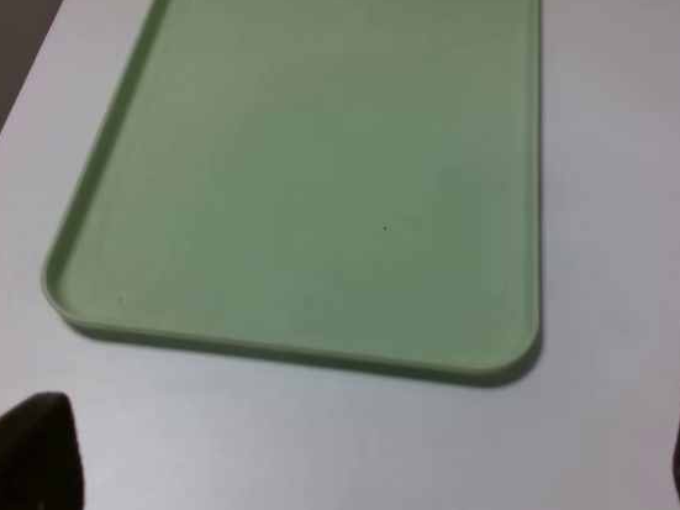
please estimate depth for the surface at (112, 338)
Measure in cm. Roughly is fine. Answer: 40 cm
Quick one: depth of the surface at (83, 208)? Measure in cm. Roughly is fine. Answer: 45 cm
Please compute the straight-line distance between the surface at (174, 243) and the surface at (83, 208). Measure in cm. Roughly is fine. Answer: 6 cm
What's the camera depth reading for the surface at (51, 285)? Measure in cm. Roughly is fine. Answer: 41 cm
